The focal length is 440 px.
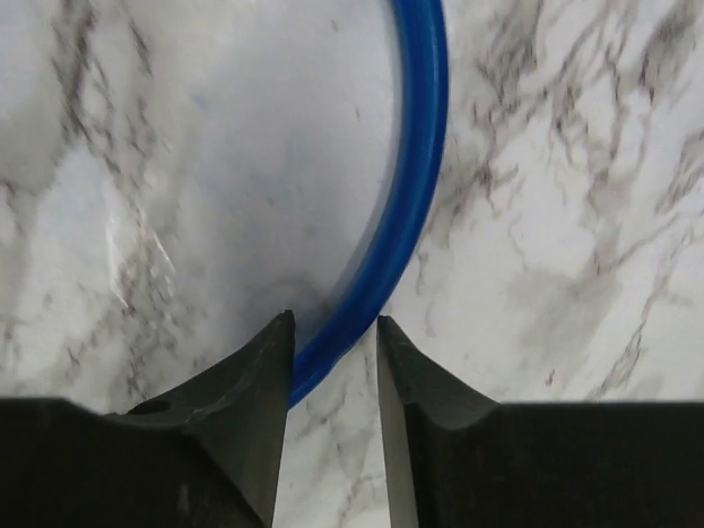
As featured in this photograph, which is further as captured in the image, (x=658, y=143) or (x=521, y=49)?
(x=658, y=143)

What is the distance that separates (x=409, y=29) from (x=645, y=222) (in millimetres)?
119

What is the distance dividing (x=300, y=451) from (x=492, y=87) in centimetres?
14.9

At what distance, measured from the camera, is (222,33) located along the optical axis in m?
0.116

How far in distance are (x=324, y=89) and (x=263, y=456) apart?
0.323 feet

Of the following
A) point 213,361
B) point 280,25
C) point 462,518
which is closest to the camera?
point 462,518

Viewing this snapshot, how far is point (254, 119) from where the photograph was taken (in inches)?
4.95

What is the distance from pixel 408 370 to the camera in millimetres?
94

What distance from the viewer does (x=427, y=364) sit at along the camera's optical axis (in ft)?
0.323

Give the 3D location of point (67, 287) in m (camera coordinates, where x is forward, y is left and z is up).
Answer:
(0.131, 0.085, -0.007)

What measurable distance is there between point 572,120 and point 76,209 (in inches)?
6.18

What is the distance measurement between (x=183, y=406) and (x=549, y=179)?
0.137 meters

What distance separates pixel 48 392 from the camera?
142mm

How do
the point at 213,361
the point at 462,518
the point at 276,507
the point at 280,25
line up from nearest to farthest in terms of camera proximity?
the point at 462,518, the point at 280,25, the point at 213,361, the point at 276,507

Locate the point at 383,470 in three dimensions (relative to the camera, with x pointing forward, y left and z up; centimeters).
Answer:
(18.8, -1.4, -8.9)

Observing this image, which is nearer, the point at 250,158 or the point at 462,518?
the point at 462,518

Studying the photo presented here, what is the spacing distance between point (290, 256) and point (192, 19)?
7.0 cm

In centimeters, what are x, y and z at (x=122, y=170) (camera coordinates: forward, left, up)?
(12.3, 6.4, 2.6)

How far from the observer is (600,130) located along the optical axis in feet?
0.497

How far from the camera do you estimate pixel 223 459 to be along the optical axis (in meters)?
0.071

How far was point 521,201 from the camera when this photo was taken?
0.508 feet

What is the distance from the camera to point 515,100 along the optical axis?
0.141 meters

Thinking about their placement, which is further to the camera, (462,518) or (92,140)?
(92,140)
